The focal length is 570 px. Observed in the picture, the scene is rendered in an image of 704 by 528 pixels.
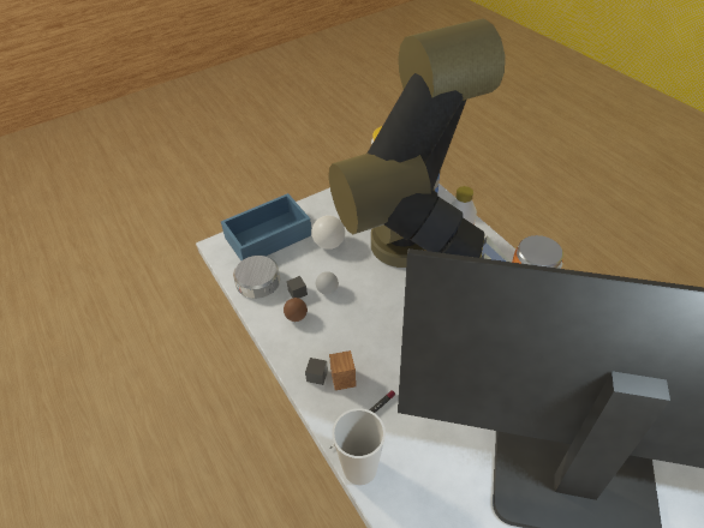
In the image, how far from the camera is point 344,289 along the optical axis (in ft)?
3.537

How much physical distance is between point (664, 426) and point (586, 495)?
0.567 feet

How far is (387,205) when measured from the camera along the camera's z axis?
731 mm

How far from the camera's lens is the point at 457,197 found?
1031 millimetres

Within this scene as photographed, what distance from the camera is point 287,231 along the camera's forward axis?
1132 mm

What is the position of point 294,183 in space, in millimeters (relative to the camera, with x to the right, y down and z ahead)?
(-276, -392, 2771)

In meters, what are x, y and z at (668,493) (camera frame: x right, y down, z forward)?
(0.442, 0.321, 0.808)

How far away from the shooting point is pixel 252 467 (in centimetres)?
181.1

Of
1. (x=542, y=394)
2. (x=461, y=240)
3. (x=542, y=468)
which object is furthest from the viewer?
(x=542, y=468)

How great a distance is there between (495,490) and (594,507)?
0.131 meters

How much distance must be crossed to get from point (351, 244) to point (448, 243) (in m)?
0.432

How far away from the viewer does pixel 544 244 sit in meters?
0.963

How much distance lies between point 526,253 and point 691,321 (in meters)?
0.412

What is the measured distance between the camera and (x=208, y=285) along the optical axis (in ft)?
7.672

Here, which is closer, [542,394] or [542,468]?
[542,394]

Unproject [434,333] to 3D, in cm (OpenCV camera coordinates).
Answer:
(9.2, 7.7, 64.2)

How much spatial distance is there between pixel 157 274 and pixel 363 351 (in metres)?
1.633

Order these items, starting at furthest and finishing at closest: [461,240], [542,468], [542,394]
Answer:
[542,468] > [461,240] > [542,394]

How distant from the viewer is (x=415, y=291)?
1.958ft

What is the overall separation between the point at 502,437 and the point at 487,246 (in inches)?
11.61

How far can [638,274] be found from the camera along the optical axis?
2315 mm

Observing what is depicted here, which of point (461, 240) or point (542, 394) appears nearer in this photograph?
point (542, 394)
